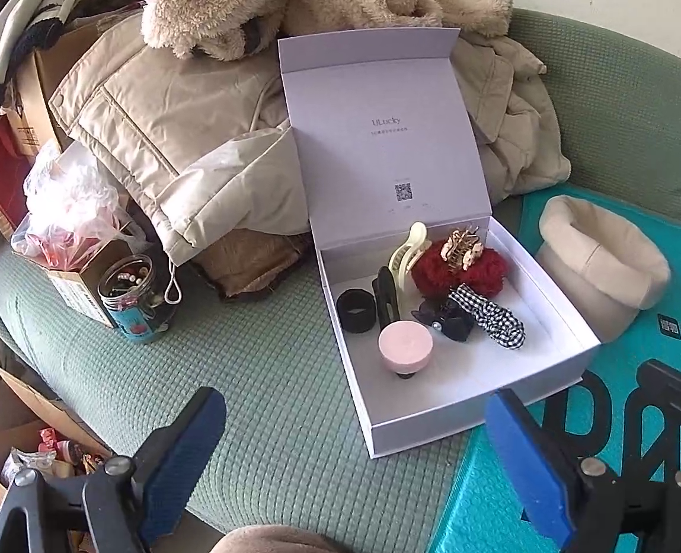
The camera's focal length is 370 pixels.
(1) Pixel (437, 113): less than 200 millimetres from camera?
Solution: no
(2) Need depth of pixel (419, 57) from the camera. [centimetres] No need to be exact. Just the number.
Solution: 46
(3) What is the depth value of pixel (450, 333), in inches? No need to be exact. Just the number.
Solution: 16
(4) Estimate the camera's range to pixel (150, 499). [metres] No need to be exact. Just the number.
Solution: 0.06
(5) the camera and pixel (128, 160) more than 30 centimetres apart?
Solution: yes
